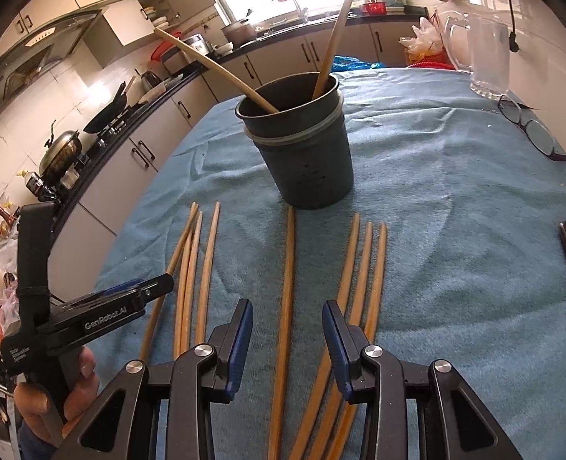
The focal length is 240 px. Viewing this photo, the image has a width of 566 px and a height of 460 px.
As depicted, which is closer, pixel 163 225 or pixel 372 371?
pixel 372 371

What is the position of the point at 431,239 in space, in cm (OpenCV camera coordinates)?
(11.3, 0.6, 15.4)

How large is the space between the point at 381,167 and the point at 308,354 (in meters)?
0.18

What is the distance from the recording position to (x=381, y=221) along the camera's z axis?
0.18 meters

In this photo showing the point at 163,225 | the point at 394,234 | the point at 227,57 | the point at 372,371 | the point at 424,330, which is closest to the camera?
the point at 372,371

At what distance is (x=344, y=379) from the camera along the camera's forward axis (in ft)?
0.21

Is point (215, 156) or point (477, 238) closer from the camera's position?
point (477, 238)

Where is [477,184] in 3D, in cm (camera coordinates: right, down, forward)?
(18.2, -4.6, 16.2)

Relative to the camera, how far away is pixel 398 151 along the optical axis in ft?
0.72

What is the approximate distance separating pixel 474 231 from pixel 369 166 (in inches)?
4.74

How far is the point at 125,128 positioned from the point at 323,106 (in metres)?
1.18

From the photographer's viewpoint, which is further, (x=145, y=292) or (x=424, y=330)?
(x=145, y=292)

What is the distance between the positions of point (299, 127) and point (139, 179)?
3.512ft

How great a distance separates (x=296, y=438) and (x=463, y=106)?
42.3 cm

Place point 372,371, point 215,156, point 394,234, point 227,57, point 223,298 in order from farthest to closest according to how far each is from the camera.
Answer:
point 227,57, point 215,156, point 223,298, point 394,234, point 372,371

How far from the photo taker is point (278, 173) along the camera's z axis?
19.2 centimetres

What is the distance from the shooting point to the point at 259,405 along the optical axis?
0.13 m

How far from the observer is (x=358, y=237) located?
0.18 meters

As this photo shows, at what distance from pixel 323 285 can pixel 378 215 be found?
2.95 inches

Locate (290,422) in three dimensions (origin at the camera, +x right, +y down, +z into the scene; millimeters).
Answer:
(4, 121, 113)

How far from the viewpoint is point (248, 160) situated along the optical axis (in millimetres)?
305

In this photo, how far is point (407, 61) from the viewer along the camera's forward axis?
0.79 metres

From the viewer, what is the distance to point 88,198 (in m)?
0.70
